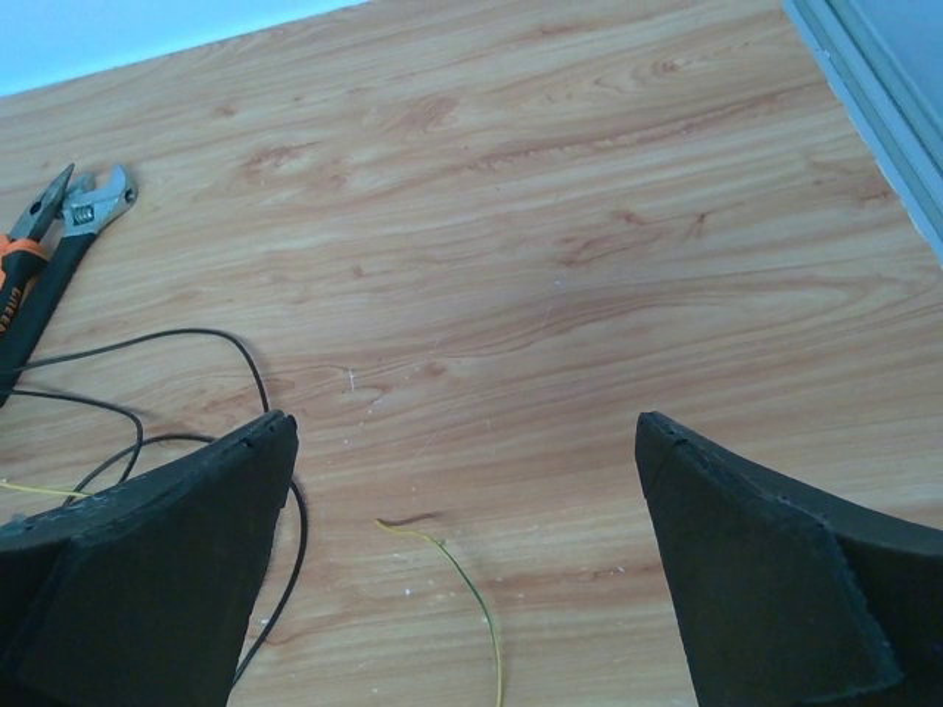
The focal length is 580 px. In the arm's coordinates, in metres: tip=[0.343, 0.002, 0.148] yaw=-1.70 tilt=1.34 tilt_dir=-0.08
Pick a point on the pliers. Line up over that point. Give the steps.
Pliers: pixel (34, 283)
Spot straight below the gripper: (504, 520)
Offset right in the image: about -0.309 m
Offset up in the image: about 0.160 m
Image right, in the arm's axes = (cos(yaw), sin(yaw)) = (cos(-1.70), sin(-1.70)) = (-0.129, -0.992)
Image up, in the arm's axes = (-sin(yaw), cos(yaw)) = (0.992, -0.129)
Move = offset right * image right + offset up * image up = -0.309 * (-0.129, -0.992) + 0.160 * (0.992, -0.129) = (0.199, 0.286) m
Target = tip + move = (0.343, 0.002) + (0.199, 0.286) = (0.542, 0.288) m
Length of the move = sqrt(0.199^2 + 0.286^2) = 0.348 m
Lined up already (within 0.02 m)? 0.348 >= 0.02, so no
